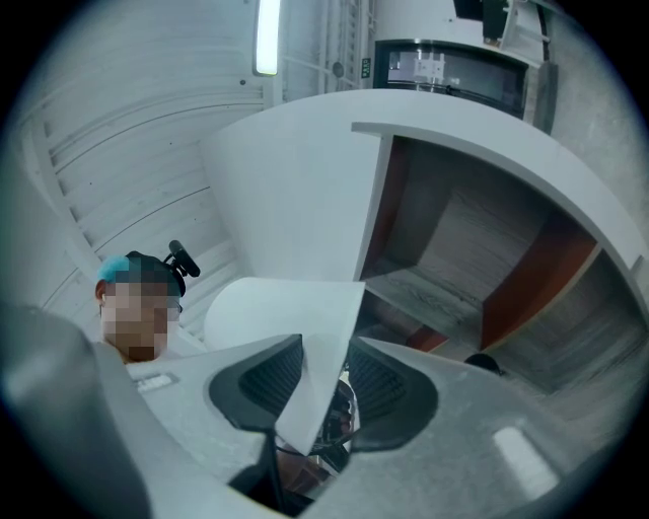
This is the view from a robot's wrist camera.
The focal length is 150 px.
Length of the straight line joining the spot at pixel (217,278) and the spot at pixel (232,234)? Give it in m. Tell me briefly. Roughly 0.739 metres in a straight line.
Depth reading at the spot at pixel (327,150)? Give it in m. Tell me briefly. About 0.331 metres from the camera.
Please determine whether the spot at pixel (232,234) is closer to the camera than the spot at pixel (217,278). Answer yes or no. yes
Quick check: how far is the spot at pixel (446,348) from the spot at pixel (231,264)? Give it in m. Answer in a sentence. They're about 2.024 metres apart.
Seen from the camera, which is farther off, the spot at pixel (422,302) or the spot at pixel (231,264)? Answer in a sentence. The spot at pixel (231,264) is further.
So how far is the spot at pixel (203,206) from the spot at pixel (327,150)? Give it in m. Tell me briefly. Best guess: 1.409 metres.
